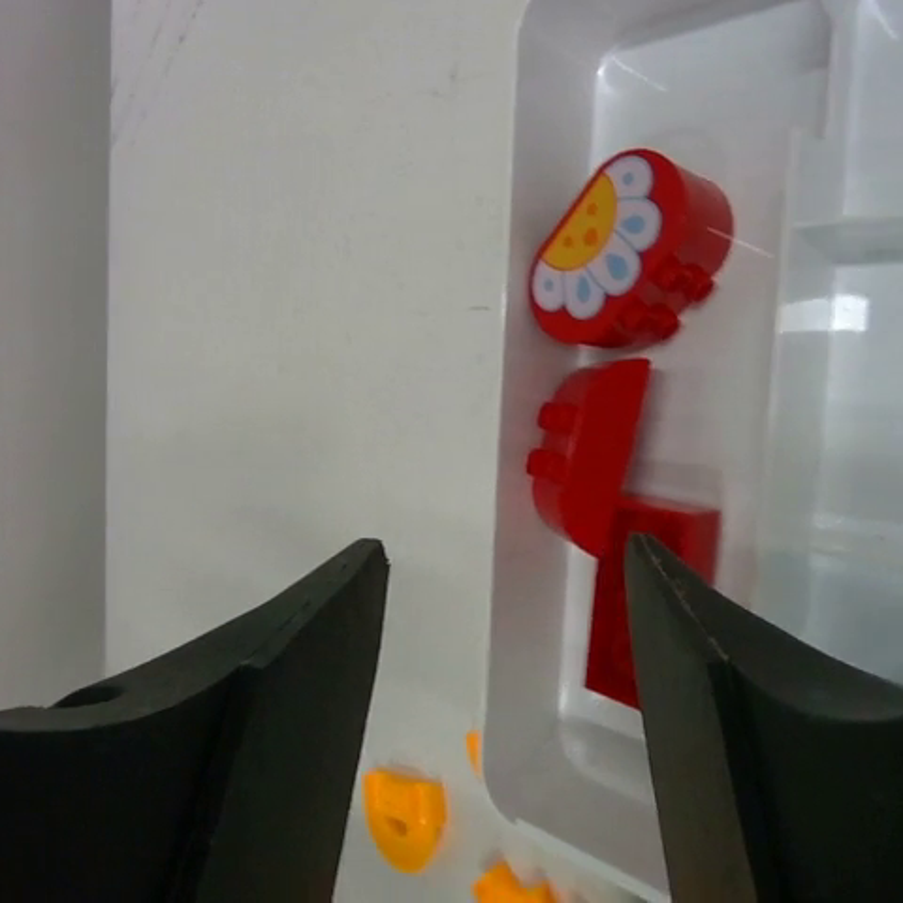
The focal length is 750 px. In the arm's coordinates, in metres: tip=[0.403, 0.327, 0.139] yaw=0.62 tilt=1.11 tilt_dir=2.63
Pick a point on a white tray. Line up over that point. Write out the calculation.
White tray: at (892, 396)
Where the gripper would land: (740, 534)
Error right in the image ≈ 0.047 m
Error up in the image ≈ 0.037 m
Image right, in the arm's axes = (cos(yaw), sin(yaw)) = (cos(0.62), sin(0.62)) = (0.814, 0.581)
Image up, in the arm's axes = (-sin(yaw), cos(yaw)) = (-0.581, 0.814)
Move = error right × image right + error up × image up = 0.047 × (0.814, 0.581) + 0.037 × (-0.581, 0.814) = (0.017, 0.057) m
Goal = tip + move = (0.403, 0.327) + (0.017, 0.057) = (0.420, 0.384) m
Length of the move = √(0.017² + 0.057²) = 0.059 m
Lined up already (within 0.02 m)? 0.059 ≥ 0.02, so no
